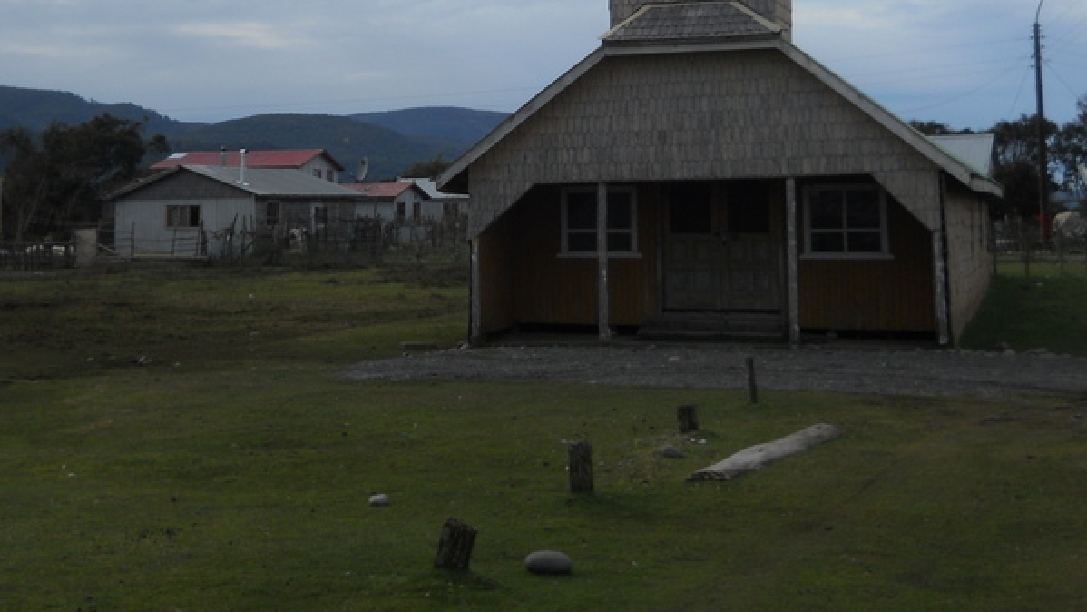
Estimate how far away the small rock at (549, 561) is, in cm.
917.8
